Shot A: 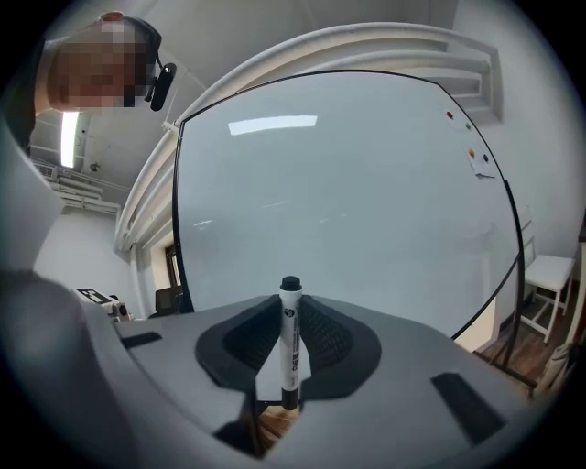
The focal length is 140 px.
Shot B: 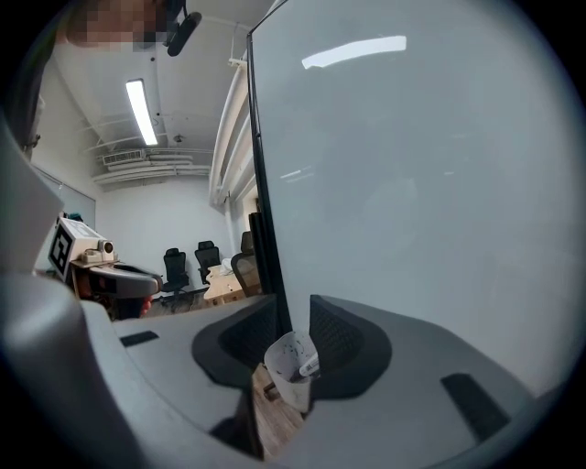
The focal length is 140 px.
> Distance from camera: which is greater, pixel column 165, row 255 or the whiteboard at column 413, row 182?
pixel column 165, row 255
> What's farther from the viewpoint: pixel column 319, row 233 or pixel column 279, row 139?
pixel column 279, row 139
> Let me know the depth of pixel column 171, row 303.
about 2164 mm
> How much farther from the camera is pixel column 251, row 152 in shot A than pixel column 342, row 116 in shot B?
180 mm
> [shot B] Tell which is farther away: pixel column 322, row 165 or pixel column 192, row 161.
pixel column 192, row 161
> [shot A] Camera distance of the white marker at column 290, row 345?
about 101 mm
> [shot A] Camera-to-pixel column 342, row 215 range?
about 242 mm
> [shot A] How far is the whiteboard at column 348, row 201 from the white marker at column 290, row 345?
about 234 mm
